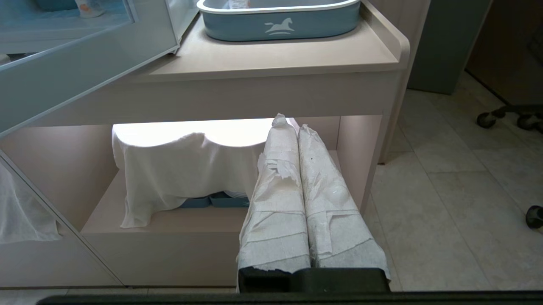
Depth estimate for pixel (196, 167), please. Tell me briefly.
Looks like 75.7cm.
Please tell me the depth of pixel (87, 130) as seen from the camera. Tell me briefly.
Estimated at 85.9cm.
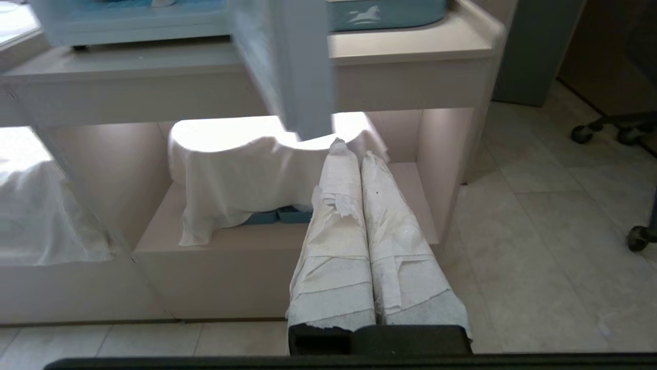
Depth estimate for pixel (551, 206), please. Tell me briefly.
Looks like 144.6cm.
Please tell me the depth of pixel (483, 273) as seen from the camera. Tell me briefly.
Estimated at 122.8cm.
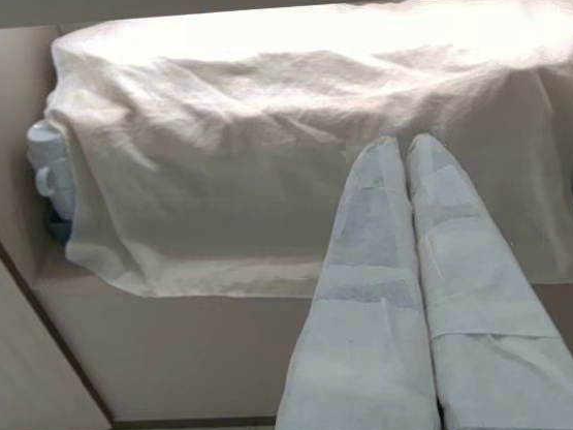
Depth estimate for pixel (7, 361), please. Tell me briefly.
Looks like 104.8cm.
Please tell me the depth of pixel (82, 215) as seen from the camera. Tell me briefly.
Estimated at 93.1cm.
